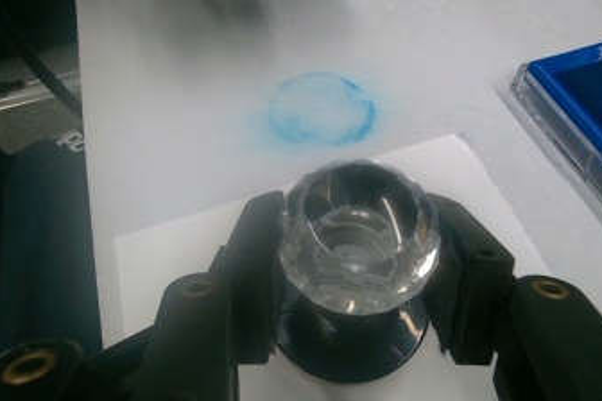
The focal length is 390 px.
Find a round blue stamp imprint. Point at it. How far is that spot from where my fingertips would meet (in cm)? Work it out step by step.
Where the fingertips would meet: pixel (348, 237), depth ≈ 11.2 cm
Round blue stamp imprint: pixel (323, 111), depth ≈ 17.9 cm
Forward = object depth − fingertip depth = 17.9 − 11.2 = 6.7 cm
Right of the fingertips ≈ -0.6 cm
Down from the fingertips ≈ -5.4 cm
Straight-line distance = √(forward² + right² + down²) = √(6.7² + (-0.6)² + (-5.4)²) = 8.6 cm
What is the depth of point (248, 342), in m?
0.079
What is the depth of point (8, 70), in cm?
115.0
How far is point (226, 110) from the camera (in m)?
0.180
